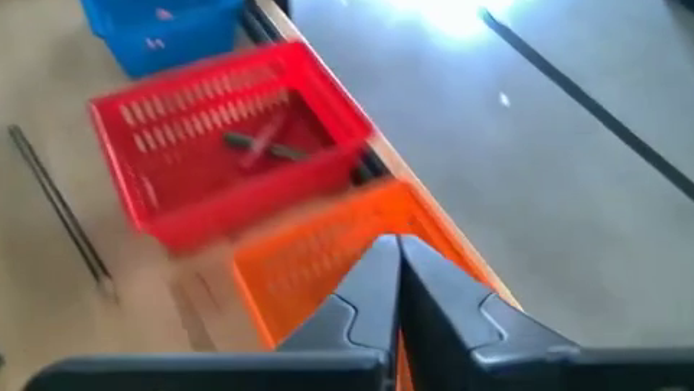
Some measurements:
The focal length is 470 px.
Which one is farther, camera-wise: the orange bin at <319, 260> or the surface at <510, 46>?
the surface at <510, 46>
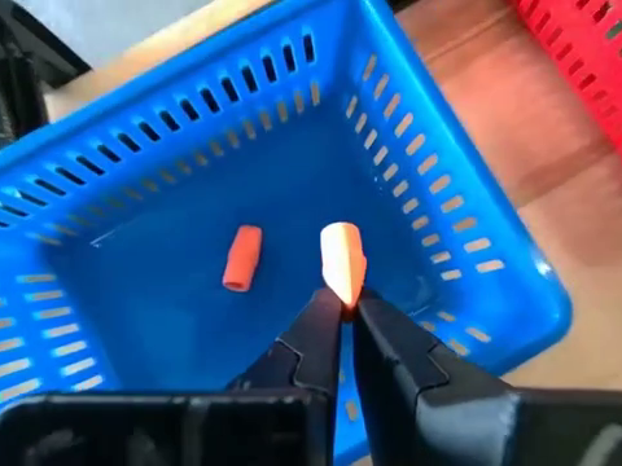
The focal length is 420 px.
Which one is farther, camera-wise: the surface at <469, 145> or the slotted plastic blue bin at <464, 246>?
the slotted plastic blue bin at <464, 246>
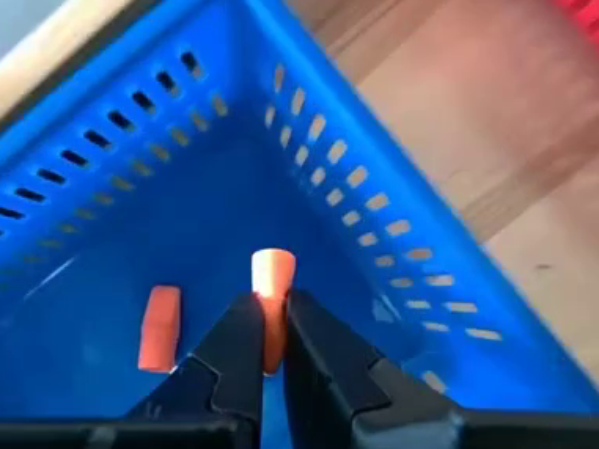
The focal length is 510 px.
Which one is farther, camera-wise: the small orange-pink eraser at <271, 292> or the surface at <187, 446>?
the small orange-pink eraser at <271, 292>
